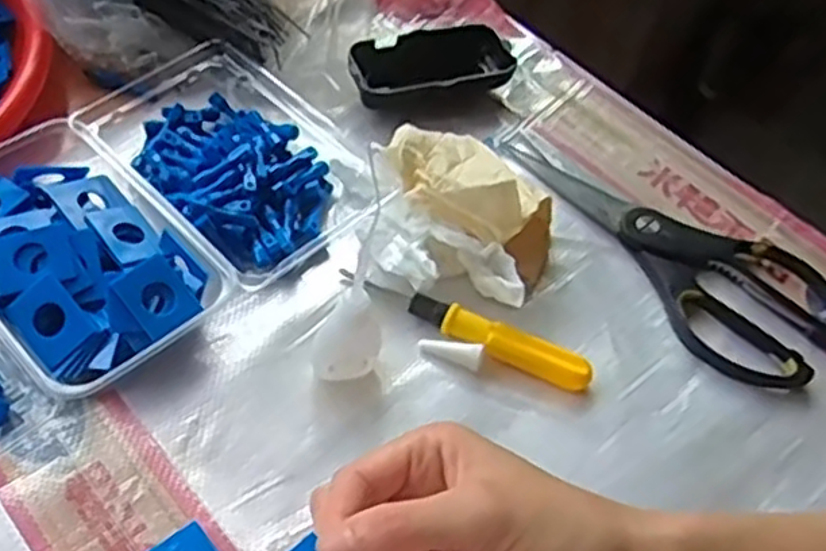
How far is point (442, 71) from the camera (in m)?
0.545
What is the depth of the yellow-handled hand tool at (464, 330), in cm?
44.8
